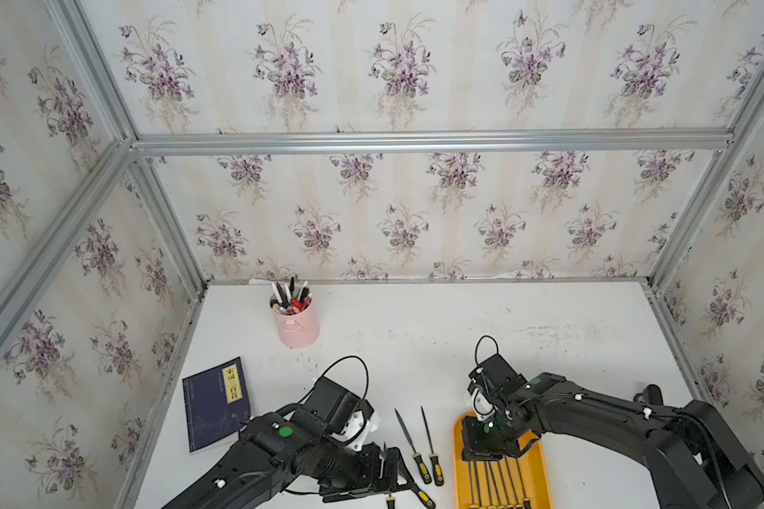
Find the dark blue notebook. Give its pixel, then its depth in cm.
(216, 397), 100.3 cm
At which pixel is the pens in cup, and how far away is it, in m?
(288, 300), 1.068 m
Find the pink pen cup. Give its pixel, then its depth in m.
(300, 329), 1.035 m
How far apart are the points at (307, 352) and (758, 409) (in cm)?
93.1
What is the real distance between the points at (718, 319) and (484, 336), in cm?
61.4
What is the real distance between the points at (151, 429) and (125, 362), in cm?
15.7
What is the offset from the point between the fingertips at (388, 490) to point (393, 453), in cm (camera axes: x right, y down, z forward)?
1.0, -7.5, -6.6
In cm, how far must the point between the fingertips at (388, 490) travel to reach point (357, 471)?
10.5
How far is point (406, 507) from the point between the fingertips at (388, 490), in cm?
12.5
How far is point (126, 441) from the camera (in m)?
0.973
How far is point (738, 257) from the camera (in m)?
1.006
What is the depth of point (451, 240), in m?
1.184
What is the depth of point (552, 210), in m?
1.130
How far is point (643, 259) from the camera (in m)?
1.236
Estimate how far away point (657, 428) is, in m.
0.511
